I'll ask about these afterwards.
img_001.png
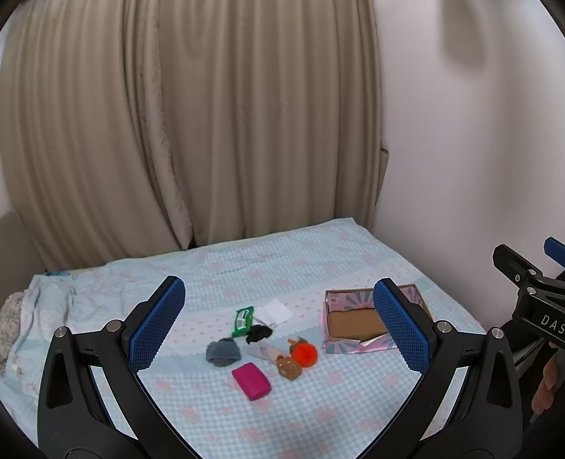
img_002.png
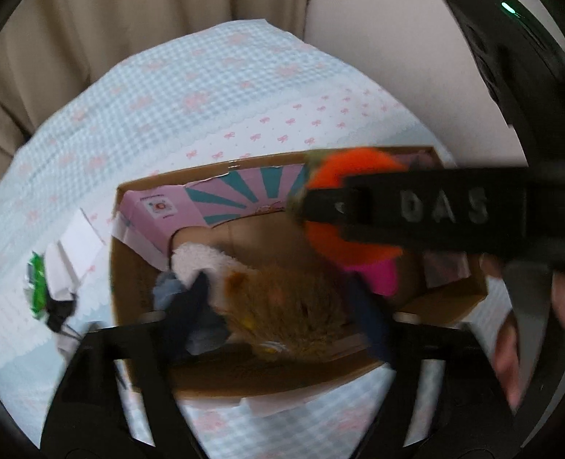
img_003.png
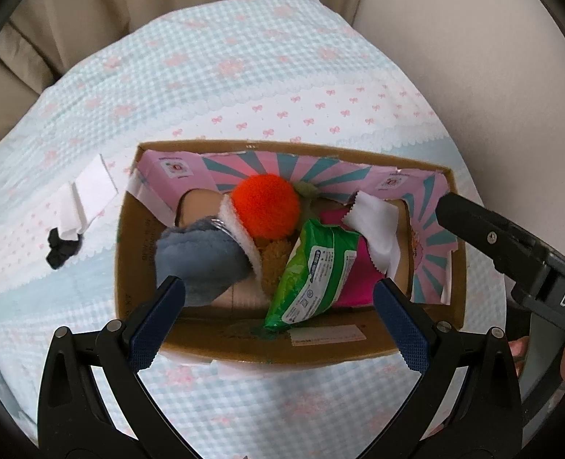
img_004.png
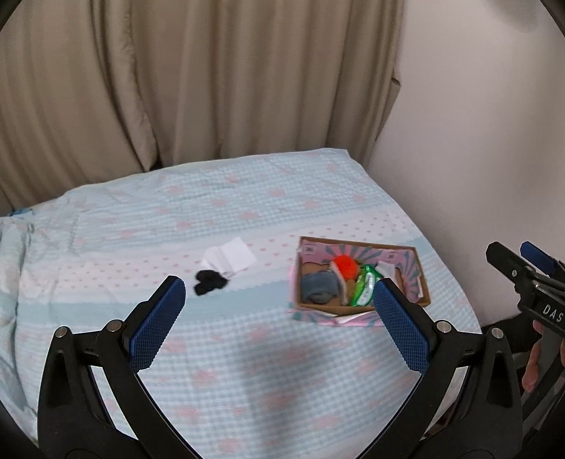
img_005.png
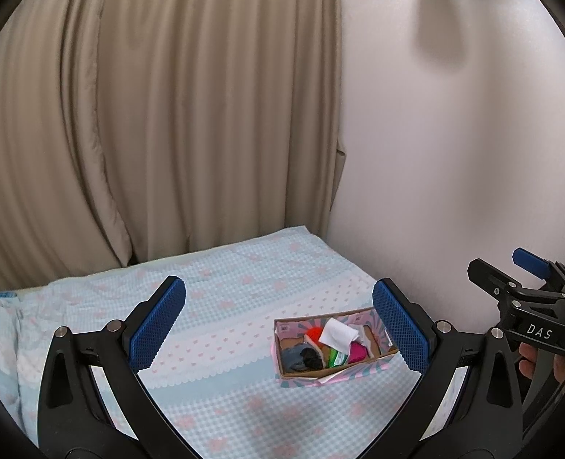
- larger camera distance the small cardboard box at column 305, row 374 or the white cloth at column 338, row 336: The white cloth
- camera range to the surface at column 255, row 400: 450 mm
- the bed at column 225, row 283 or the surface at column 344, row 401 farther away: The bed at column 225, row 283
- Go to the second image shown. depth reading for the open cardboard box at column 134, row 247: 169 mm
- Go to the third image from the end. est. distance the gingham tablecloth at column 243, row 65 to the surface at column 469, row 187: 469 mm
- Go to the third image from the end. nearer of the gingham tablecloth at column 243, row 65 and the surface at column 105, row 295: The surface at column 105, row 295
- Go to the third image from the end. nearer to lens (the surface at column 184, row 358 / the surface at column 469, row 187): The surface at column 184, row 358
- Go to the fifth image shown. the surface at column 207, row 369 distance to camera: 514 mm
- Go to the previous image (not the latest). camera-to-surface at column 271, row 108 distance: 841 mm
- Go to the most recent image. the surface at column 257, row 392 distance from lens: 472 mm
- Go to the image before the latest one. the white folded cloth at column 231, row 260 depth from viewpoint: 587 mm
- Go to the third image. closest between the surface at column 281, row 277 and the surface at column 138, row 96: The surface at column 281, row 277
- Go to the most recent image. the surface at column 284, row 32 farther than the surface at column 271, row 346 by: 103 mm
